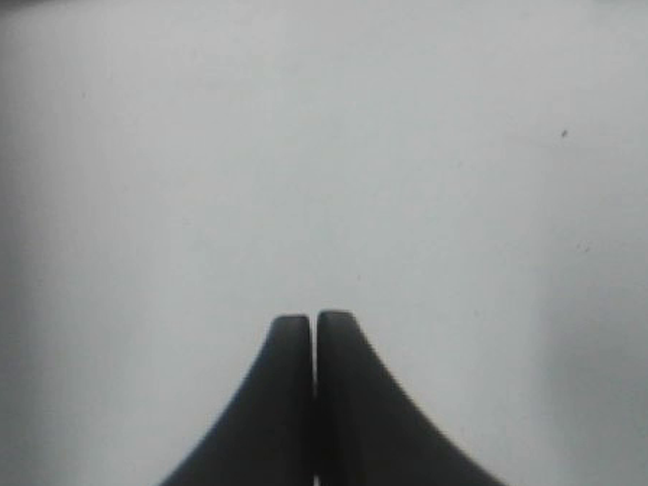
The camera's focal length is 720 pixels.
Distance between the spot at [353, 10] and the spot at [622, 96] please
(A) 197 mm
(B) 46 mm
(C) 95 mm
(C)

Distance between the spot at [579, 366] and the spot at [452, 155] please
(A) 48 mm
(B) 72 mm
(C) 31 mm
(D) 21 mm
(B)

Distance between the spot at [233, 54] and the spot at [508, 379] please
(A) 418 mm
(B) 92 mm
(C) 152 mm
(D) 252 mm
(C)

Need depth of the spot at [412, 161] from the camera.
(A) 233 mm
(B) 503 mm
(A)

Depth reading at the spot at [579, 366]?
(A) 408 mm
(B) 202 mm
(B)

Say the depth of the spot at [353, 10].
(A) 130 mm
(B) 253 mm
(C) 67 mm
(B)

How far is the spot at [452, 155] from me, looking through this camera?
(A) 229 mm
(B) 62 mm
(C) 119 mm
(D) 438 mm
(A)

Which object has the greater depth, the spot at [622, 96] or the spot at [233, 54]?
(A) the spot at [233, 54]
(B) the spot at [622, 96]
(A)

